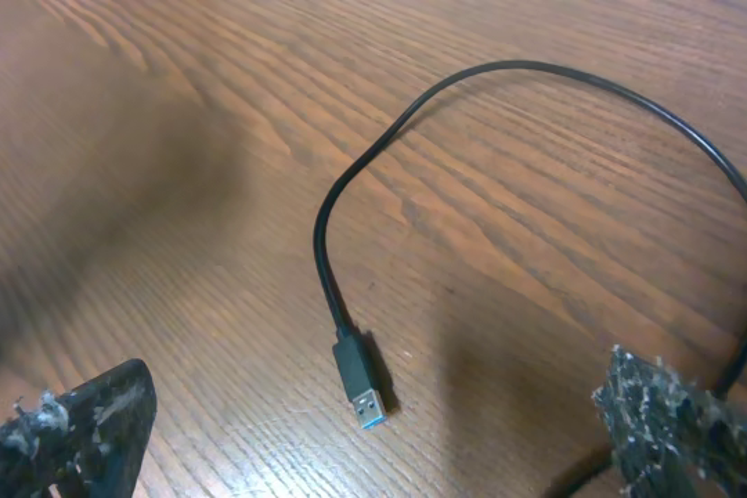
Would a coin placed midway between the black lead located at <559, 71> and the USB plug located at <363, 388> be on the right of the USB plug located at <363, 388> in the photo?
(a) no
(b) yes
b
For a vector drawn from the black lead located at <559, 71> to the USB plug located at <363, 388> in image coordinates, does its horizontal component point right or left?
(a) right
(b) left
b
